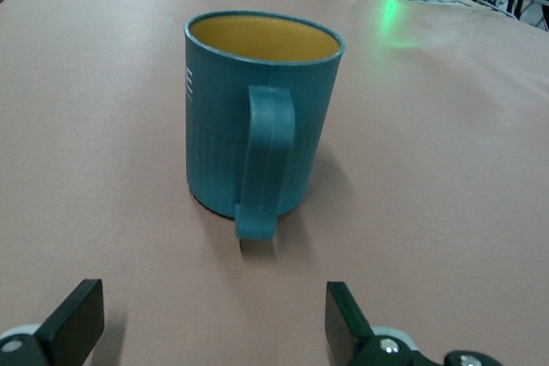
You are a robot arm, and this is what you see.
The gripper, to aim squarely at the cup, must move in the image up.
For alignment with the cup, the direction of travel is right.
